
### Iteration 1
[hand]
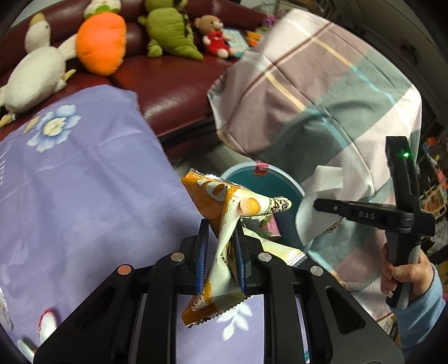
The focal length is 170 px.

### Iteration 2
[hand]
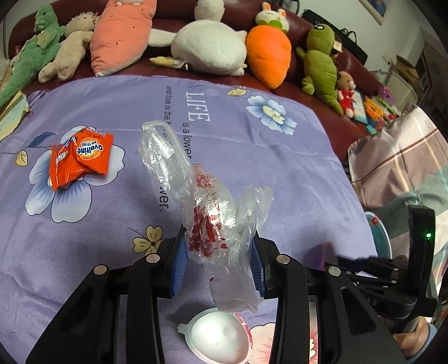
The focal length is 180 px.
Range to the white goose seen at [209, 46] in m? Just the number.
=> 0.415
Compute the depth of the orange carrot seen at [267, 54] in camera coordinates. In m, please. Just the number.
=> 0.634
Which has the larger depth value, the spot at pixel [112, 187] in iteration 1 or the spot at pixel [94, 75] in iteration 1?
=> spot at pixel [94, 75] in iteration 1
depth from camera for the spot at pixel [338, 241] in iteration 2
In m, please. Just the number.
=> 0.234
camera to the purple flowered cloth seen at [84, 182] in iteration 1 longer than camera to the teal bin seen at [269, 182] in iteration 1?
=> no
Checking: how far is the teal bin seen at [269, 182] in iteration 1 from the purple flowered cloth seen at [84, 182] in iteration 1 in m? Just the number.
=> 0.386
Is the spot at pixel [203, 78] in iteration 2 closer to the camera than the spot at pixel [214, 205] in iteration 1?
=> no
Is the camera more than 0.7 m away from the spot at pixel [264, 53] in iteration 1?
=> no
